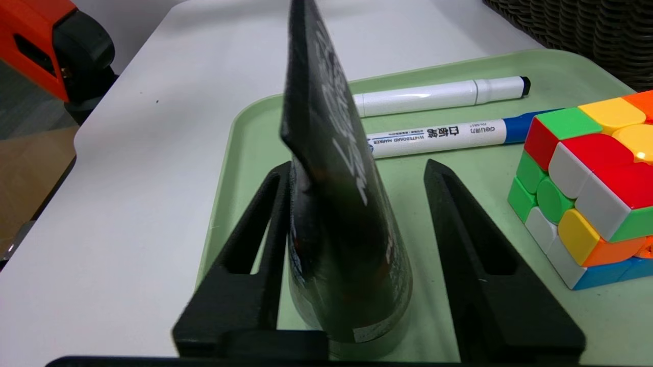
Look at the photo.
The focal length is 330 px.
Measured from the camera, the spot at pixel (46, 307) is 17.3 cm away.
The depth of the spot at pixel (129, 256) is 19.1 cm.
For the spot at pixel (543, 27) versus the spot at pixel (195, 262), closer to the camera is the spot at pixel (195, 262).
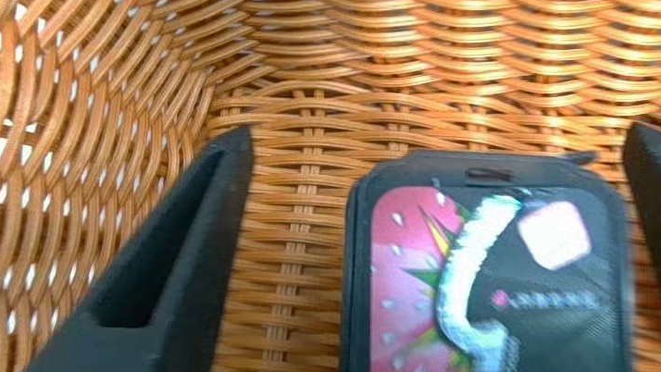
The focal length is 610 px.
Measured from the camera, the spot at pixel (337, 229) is 16.9 cm away.
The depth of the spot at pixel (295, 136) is 17.7 cm.
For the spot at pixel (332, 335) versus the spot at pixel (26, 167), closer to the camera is the spot at pixel (26, 167).
